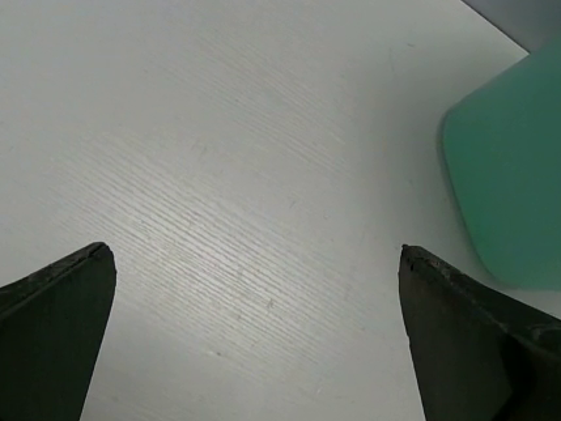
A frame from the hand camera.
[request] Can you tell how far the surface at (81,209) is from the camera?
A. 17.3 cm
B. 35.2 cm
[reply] B. 35.2 cm
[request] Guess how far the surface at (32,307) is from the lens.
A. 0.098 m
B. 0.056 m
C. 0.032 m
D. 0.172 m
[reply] A. 0.098 m
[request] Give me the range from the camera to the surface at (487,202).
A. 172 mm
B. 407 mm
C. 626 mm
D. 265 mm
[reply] B. 407 mm
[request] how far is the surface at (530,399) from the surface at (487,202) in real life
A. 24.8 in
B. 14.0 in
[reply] B. 14.0 in
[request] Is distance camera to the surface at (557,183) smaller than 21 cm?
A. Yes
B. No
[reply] B. No
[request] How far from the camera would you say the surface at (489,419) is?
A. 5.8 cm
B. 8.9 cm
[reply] B. 8.9 cm
